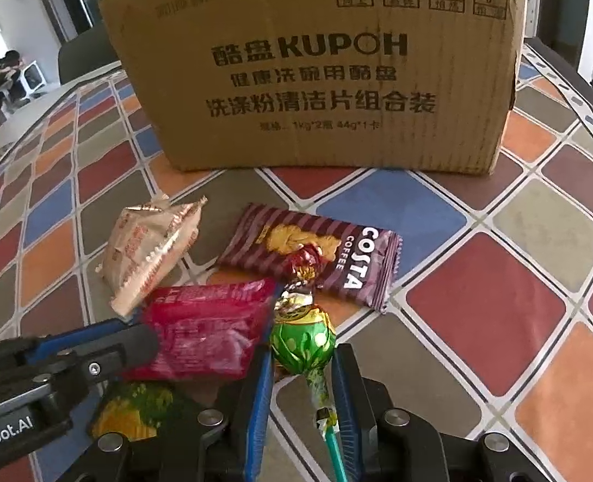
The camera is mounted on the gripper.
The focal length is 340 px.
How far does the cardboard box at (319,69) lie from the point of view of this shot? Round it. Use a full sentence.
Looking through the camera, the cardboard box at (319,69) is about 16 cm away.
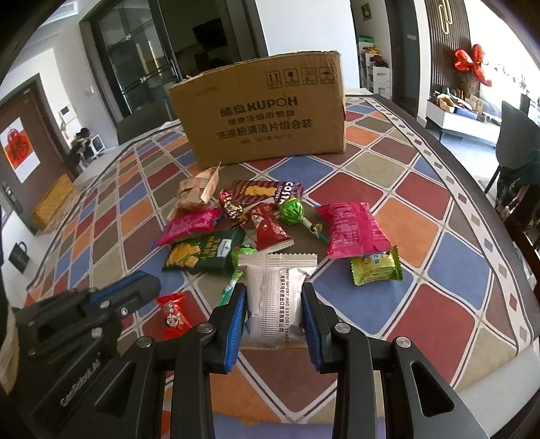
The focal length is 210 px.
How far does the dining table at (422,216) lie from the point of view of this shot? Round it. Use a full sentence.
Looking through the camera, the dining table at (422,216) is about 18 cm away.
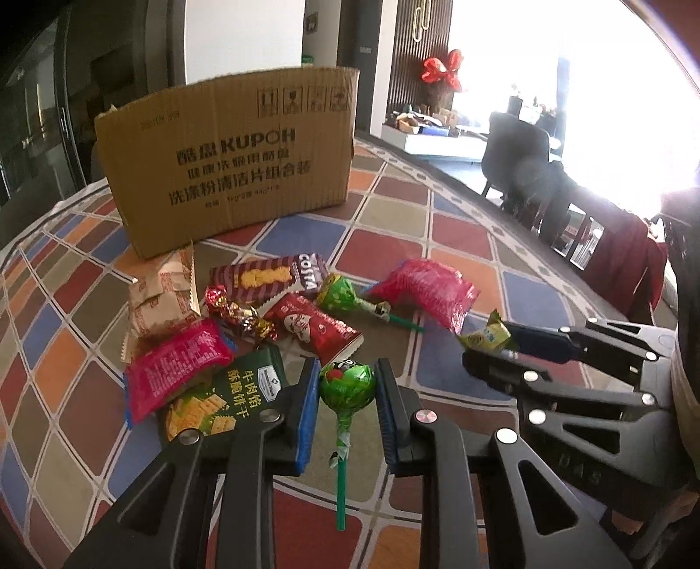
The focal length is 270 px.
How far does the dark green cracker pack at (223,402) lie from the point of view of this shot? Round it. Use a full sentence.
Looking through the camera, the dark green cracker pack at (223,402) is about 12 cm away.
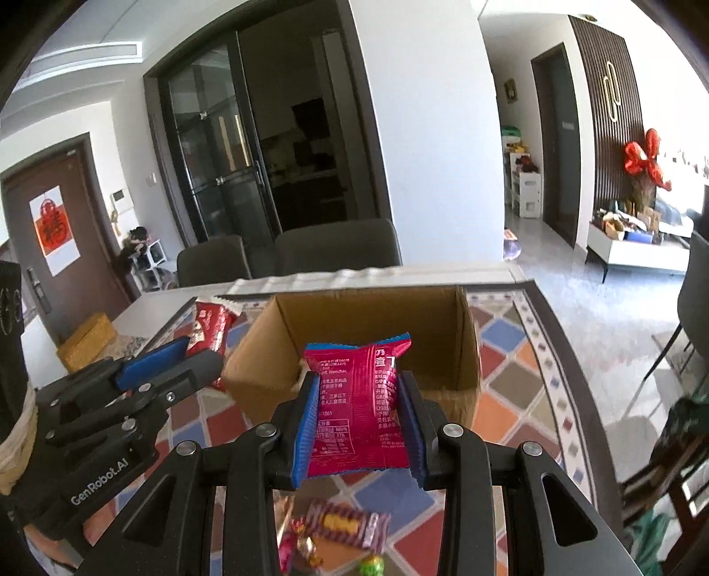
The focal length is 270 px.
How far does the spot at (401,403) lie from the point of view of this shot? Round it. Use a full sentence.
Looking through the camera, the spot at (401,403) is about 9 cm away.
